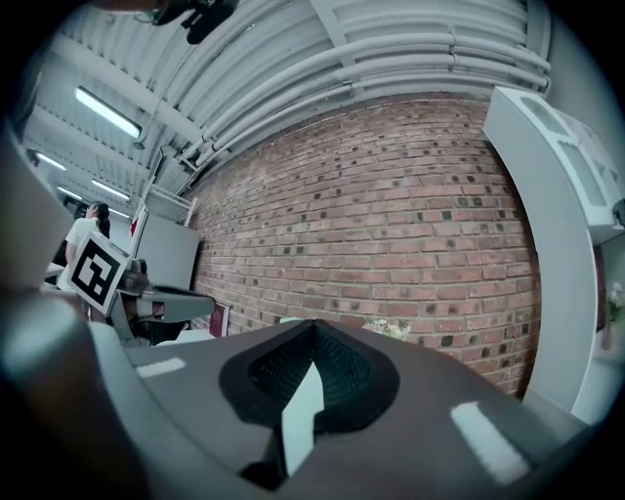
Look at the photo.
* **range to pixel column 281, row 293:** 688 mm
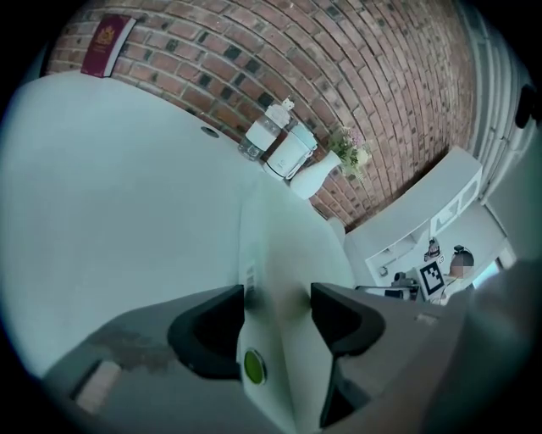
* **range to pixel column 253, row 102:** 320 mm
